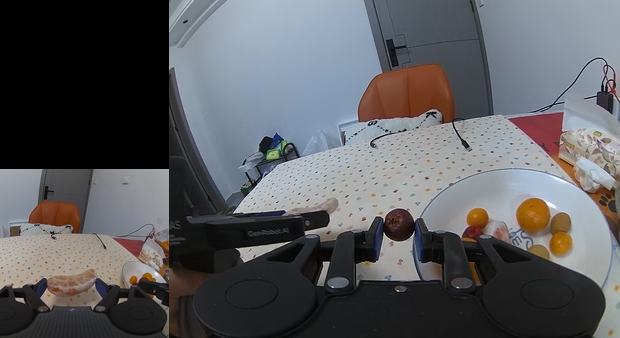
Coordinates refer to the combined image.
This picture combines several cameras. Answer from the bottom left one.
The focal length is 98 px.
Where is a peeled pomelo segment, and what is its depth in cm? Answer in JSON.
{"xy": [71, 282], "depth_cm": 13.1}
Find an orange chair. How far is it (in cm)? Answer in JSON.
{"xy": [55, 216], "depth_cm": 85.9}
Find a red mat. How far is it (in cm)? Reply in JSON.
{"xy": [129, 245], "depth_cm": 54.5}
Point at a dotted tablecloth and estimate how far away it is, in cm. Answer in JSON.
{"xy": [33, 258], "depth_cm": 29.9}
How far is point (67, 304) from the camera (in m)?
0.186
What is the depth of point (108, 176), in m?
0.989
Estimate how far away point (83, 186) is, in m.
1.410
